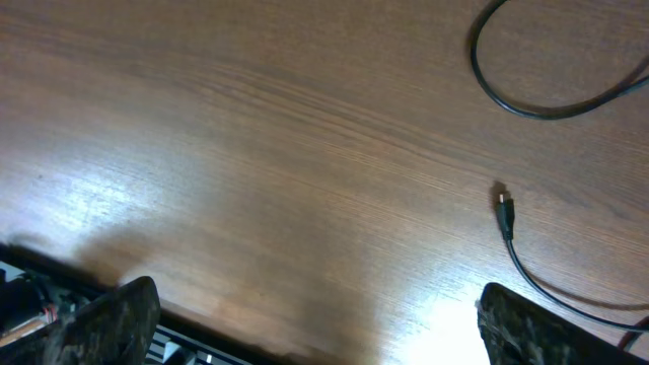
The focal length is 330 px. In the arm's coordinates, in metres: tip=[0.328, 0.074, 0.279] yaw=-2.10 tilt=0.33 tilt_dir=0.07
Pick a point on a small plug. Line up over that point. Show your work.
Small plug: pixel (505, 214)
Spot straight below the gripper: (372, 173)
Offset right in the picture: about 0.141 m
Offset up in the picture: about -0.038 m
Picture right, in the arm's axes = (cos(yaw), sin(yaw)) = (cos(-2.10), sin(-2.10)) = (-0.505, -0.863)
Picture up, in the arm's axes = (-sin(yaw), cos(yaw)) = (0.863, -0.505)
Move = offset right * picture right + offset up * picture up = 0.141 * (-0.505, -0.863) + (-0.038) * (0.863, -0.505) = (-0.104, -0.102) m
Goal = tip + move = (0.328, 0.074) + (-0.104, -0.102) = (0.224, -0.028) m
Length of the move = sqrt((-0.104)^2 + (-0.102)^2) = 0.146 m
Lined up before moving (within 0.02 m)? 0.146 >= 0.02, so no
